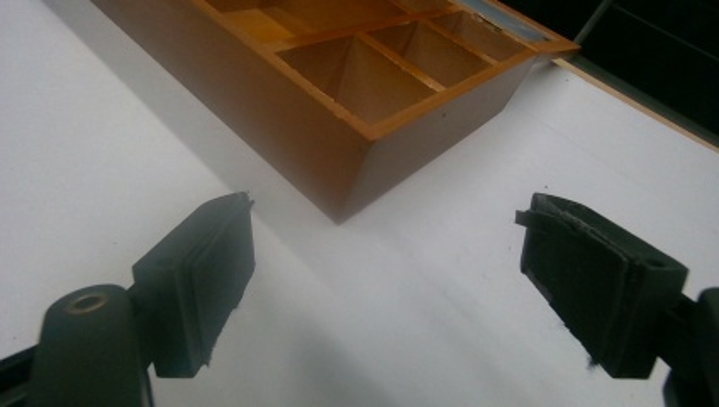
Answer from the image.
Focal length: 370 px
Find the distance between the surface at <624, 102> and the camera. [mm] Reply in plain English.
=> Looking through the camera, the surface at <624, 102> is about 414 millimeters away.
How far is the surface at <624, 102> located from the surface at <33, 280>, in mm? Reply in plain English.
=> The estimated distance from the surface at <33, 280> to the surface at <624, 102> is 524 millimeters.
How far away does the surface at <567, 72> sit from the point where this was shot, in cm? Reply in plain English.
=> Measured from the camera, the surface at <567, 72> is 39.5 centimeters away.
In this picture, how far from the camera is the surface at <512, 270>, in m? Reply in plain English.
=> The depth of the surface at <512, 270> is 0.181 meters.
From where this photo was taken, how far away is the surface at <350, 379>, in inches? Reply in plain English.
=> The camera sees the surface at <350, 379> at a depth of 5.0 inches.
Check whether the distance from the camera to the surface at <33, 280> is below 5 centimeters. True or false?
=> False.
